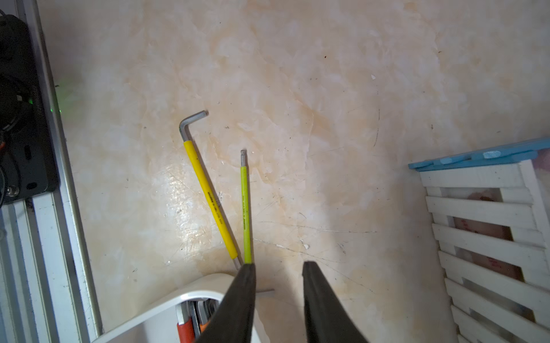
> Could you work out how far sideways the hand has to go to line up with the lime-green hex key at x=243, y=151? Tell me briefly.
Roughly 0.042 m left.
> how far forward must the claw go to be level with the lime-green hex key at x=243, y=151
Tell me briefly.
Around 0.158 m to go.
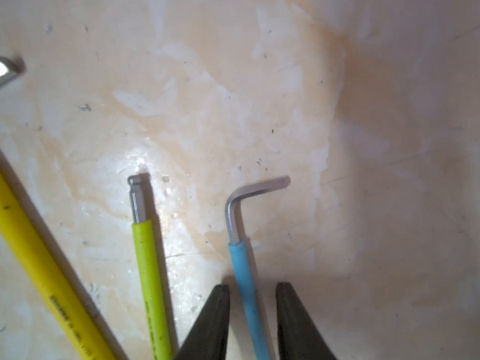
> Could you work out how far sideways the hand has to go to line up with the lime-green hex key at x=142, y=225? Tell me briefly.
Roughly 0.045 m left.
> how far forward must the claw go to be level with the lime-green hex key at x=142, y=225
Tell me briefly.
Around 0.008 m to go.
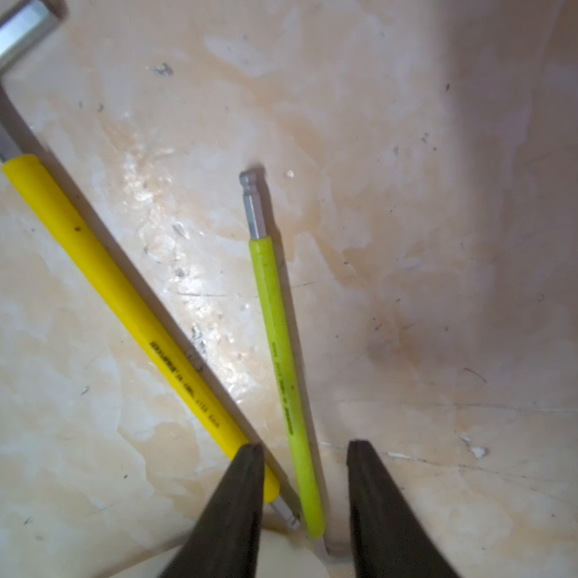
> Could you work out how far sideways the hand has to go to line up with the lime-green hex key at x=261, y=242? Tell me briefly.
Roughly 0.013 m left.
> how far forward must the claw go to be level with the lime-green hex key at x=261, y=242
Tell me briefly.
Around 0.034 m to go.
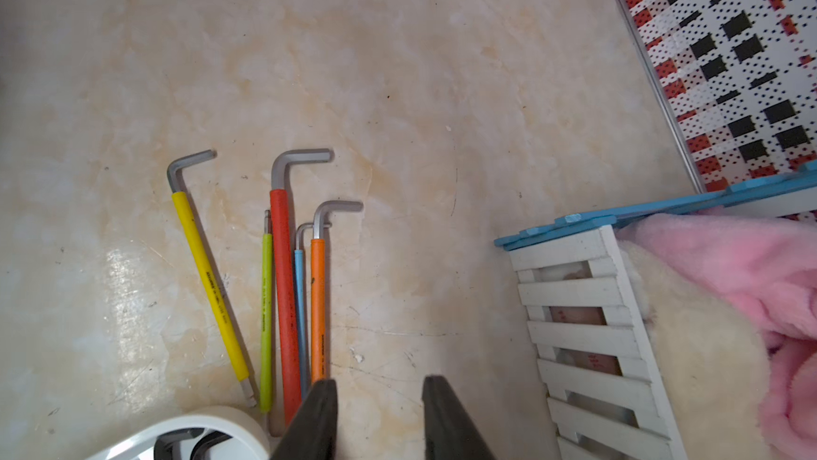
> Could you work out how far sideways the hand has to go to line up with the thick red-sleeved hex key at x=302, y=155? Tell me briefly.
Roughly 0.065 m left.
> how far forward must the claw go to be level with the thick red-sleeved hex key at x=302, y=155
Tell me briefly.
Around 0.208 m to go.
